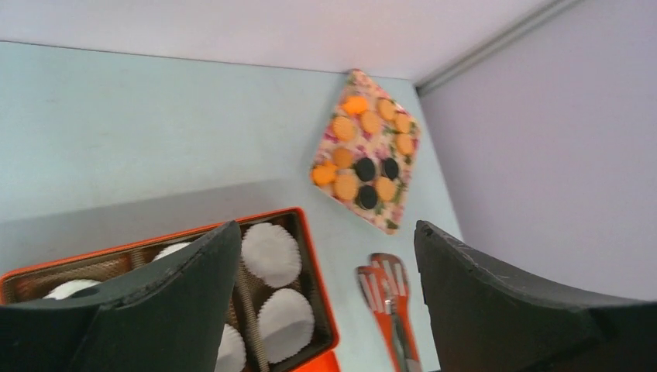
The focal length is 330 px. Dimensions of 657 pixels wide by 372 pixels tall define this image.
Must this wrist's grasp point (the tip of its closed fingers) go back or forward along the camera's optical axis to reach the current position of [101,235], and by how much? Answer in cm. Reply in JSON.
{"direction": "forward", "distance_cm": 22.4}

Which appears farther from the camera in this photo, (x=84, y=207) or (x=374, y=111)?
(x=374, y=111)

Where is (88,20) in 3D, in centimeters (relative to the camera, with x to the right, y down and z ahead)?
(-27.3, -18.8, 37.3)

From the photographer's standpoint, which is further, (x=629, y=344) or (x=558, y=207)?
(x=558, y=207)

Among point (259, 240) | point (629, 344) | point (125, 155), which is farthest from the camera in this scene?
point (259, 240)

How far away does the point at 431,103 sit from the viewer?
2.777 feet

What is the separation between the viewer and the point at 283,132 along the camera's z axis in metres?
0.555

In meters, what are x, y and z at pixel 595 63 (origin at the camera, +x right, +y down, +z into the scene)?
(0.468, -0.217, 0.582)

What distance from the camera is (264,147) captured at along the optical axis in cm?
52.5

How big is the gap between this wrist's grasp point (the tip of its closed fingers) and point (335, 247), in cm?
41.5

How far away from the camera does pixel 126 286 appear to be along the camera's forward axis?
0.077 metres

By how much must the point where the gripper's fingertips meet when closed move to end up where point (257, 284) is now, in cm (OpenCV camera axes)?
(-9.4, 11.0, 28.9)

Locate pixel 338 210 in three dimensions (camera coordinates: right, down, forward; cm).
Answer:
(1.4, 4.0, 57.8)

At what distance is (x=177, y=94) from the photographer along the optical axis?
1.522ft

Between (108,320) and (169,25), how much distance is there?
44.9 cm

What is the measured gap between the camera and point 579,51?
1.954 feet

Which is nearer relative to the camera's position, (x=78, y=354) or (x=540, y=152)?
(x=78, y=354)

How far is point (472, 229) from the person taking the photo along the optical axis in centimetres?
80.5

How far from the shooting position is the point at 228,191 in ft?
1.549

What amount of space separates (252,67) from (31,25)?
0.899 feet

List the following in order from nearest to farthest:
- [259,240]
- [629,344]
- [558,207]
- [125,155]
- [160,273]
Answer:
1. [629,344]
2. [160,273]
3. [125,155]
4. [259,240]
5. [558,207]

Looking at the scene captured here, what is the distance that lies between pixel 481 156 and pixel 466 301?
750mm

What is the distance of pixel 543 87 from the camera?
64.8cm

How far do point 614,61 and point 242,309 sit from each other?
0.712 meters

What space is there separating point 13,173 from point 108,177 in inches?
3.22

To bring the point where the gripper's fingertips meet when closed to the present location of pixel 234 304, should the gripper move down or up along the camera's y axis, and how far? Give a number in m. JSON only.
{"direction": "down", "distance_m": 0.132}

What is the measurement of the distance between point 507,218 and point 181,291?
782mm
